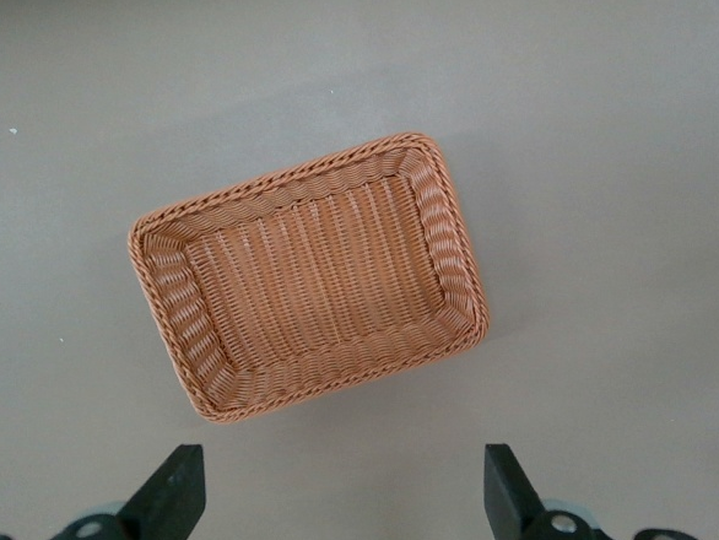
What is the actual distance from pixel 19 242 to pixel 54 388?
179mm

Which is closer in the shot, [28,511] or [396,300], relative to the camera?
[396,300]

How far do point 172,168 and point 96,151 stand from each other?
86mm

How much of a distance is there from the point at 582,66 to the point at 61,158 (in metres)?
0.601

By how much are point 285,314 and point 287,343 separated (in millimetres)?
35

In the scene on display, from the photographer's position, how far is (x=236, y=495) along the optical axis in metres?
0.604

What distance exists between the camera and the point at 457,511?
2.002ft

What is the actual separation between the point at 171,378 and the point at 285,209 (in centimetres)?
25.0

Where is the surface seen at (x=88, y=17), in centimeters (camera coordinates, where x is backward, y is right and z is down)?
(-52.5, -29.3, -27.3)

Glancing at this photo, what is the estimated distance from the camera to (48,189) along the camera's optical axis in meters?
0.550

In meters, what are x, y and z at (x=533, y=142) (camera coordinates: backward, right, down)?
(-0.548, 0.203, -0.148)

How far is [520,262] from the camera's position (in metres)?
0.568

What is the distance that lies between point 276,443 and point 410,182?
1.182 feet

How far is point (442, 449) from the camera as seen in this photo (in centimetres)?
59.8

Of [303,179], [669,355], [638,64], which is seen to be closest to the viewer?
[303,179]

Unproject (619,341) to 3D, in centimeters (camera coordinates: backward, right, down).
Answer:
(-58.3, 32.6, 9.0)

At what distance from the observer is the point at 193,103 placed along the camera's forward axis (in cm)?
53.8

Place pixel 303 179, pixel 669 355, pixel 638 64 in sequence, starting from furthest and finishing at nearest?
pixel 669 355 → pixel 638 64 → pixel 303 179

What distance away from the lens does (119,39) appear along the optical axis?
1.733ft

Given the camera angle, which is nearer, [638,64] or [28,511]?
[638,64]

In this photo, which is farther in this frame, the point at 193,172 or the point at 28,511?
the point at 28,511

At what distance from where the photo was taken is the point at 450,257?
520mm

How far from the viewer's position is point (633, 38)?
53.2 cm
